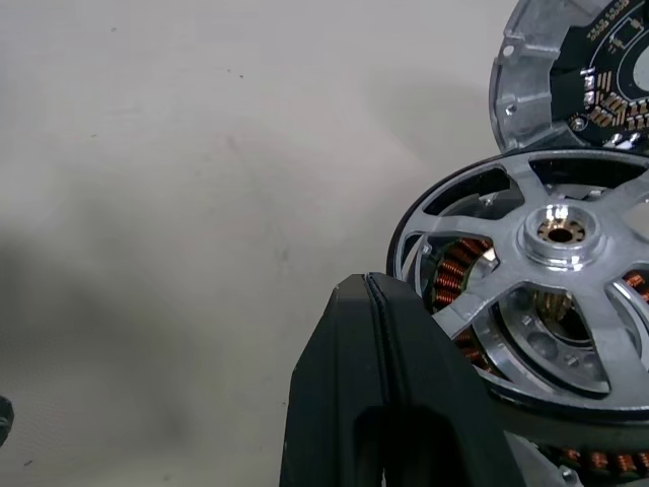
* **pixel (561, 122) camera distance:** 13 centimetres
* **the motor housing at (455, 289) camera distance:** 10 centimetres
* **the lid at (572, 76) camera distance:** 12 centimetres
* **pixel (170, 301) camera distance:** 12 centimetres
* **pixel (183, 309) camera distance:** 12 centimetres
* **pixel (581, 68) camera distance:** 12 centimetres
